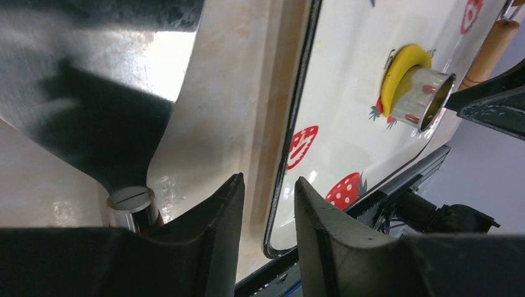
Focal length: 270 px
**Question:** How much do the fingers need to go left or right to get in line with the metal cap at pixel (132, 205)? I need it in inches. A rough figure will do. Write numbers in words.
**Answer:** Left: two inches.

**Question:** distance camera the metal cap at pixel (132, 205)
I need it in inches. A rough figure will do. Write numbers in words.
**Answer:** Four inches.

